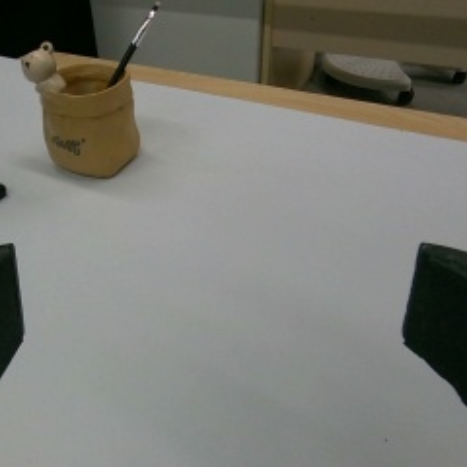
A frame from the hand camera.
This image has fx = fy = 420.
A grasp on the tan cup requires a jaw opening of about 76 millimeters.
